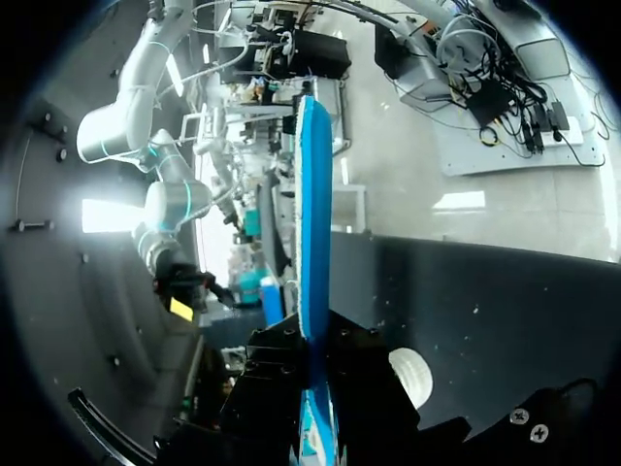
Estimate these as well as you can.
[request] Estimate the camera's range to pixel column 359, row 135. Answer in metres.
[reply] 1.485m.
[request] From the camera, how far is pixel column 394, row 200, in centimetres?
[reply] 122.0cm.
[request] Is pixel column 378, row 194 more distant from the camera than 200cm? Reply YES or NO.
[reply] NO.
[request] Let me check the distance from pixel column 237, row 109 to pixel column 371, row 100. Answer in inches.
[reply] 47.7in.
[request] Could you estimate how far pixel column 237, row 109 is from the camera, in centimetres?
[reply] 155.5cm.
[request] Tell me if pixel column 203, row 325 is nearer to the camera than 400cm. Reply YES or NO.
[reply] YES.
